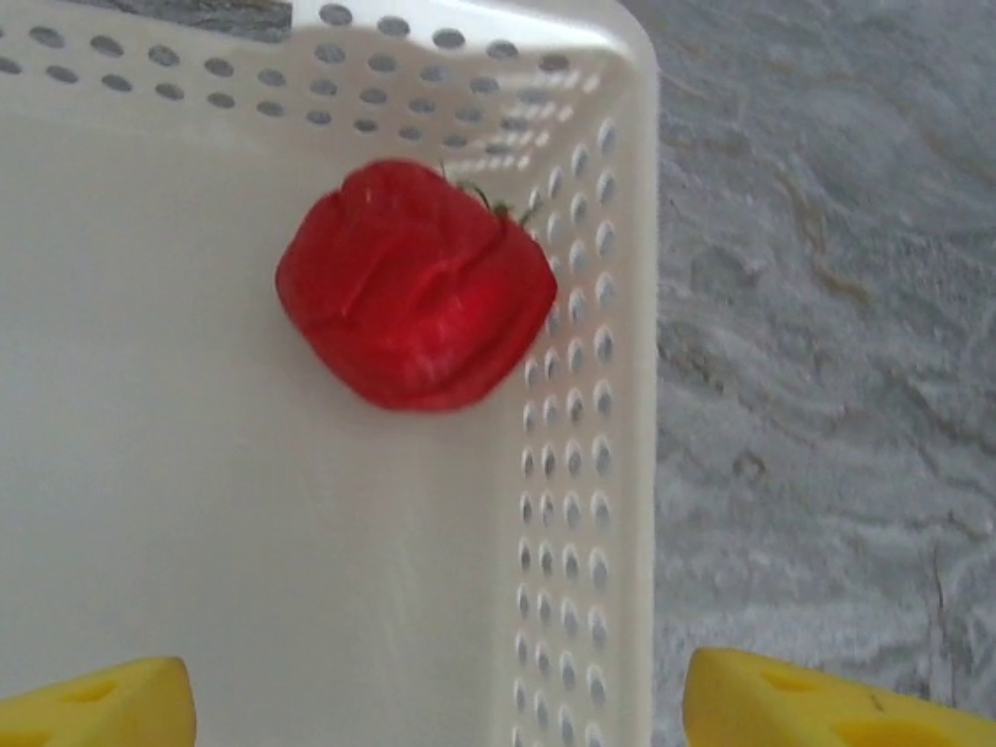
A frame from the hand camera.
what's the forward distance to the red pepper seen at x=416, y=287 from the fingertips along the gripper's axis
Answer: approximately 9.9 cm
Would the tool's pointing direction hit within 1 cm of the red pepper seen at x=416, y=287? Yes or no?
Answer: no
